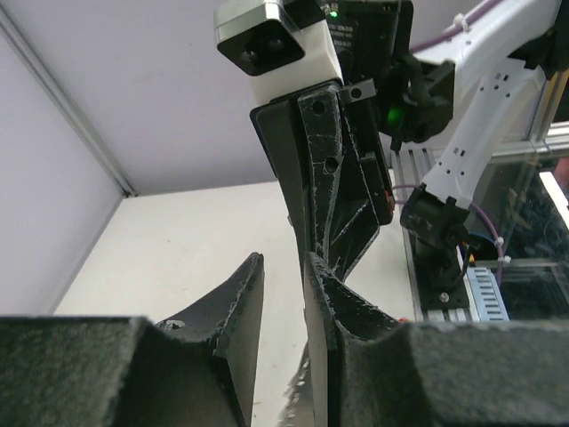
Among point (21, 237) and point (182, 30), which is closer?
point (182, 30)

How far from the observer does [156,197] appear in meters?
0.908

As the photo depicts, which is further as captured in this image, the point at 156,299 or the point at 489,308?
the point at 156,299

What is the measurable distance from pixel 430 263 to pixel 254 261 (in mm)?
495

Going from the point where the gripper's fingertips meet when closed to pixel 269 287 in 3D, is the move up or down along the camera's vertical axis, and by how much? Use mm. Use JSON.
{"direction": "down", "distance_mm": 110}

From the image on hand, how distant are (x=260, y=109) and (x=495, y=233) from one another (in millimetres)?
536

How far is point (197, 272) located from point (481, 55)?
1.893 ft

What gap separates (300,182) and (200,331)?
5.75 inches

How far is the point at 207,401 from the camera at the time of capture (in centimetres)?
5.9

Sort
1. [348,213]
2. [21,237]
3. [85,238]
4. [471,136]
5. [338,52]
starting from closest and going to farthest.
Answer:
[348,213] → [338,52] → [471,136] → [21,237] → [85,238]

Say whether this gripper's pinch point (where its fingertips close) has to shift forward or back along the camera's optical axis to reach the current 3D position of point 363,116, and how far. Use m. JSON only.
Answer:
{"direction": "forward", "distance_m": 0.065}

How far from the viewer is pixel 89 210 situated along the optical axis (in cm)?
86.5

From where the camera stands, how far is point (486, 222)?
23.83 inches

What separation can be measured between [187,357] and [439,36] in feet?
1.316

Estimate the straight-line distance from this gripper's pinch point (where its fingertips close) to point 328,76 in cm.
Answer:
12.0

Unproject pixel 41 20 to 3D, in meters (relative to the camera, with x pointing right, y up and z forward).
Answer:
(-0.478, 0.384, 0.676)

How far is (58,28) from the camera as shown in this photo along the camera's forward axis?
682mm

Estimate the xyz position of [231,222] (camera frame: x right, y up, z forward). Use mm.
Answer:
(-118, -13, 773)

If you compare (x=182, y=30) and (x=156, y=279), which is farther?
(x=156, y=279)

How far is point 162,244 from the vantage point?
777 millimetres

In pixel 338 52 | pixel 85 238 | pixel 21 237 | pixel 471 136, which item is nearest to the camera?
pixel 338 52

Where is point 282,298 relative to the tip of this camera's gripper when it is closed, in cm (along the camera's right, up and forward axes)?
(-0.5, -12.4, 45.9)

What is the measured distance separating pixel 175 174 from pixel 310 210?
31.38 inches

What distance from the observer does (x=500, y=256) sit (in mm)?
560

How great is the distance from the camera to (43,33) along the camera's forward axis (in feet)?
2.278

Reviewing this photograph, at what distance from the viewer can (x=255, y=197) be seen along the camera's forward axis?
812 millimetres

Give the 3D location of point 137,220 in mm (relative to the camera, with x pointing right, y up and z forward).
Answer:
(-365, -8, 859)
